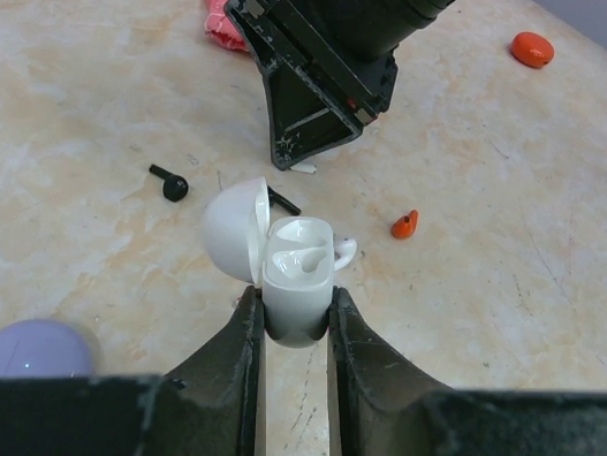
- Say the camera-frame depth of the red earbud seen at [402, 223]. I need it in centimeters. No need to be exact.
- It's 31 cm away.
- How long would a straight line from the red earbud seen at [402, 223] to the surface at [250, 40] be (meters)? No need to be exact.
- It comes to 0.15 m.
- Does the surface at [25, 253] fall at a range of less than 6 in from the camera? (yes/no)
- no
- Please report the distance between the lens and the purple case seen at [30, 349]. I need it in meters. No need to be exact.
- It's about 0.19 m away.
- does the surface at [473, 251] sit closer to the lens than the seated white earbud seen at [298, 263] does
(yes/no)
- no
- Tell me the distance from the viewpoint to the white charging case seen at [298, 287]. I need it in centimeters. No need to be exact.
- 12 cm.
